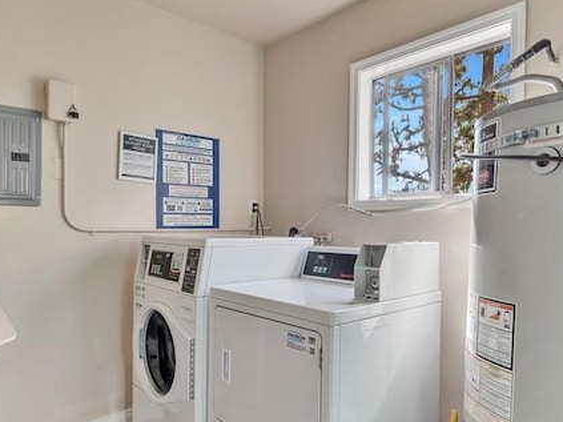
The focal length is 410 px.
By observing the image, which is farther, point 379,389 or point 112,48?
point 112,48

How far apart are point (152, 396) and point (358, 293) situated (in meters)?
1.24

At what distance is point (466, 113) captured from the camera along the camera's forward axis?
85.9 inches

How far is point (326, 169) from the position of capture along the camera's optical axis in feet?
8.85

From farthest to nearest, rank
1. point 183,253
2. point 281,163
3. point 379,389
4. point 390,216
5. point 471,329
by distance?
point 281,163, point 390,216, point 183,253, point 379,389, point 471,329

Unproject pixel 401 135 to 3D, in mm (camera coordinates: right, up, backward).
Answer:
(698, 436, -2456)

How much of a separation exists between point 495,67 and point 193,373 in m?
2.02

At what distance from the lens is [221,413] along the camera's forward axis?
1717mm

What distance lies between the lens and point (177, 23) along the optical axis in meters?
2.76

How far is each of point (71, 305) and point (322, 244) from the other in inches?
60.2

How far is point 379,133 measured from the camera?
2551 mm

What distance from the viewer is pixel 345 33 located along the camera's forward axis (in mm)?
2624

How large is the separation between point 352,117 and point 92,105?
4.93 feet

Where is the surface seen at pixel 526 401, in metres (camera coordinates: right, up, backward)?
(0.56, -0.44, -0.93)

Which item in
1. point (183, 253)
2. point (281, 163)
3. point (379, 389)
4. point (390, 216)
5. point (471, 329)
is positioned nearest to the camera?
point (471, 329)

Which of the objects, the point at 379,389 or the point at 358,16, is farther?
the point at 358,16

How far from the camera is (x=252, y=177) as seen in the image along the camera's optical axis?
10.3 feet

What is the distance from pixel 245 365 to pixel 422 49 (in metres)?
1.79

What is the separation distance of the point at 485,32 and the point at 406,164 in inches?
29.0

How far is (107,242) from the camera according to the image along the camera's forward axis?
242 centimetres

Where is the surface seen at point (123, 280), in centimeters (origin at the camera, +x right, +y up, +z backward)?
(-96, -43, -248)

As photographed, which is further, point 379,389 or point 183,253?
point 183,253

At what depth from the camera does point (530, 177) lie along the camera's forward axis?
954 mm
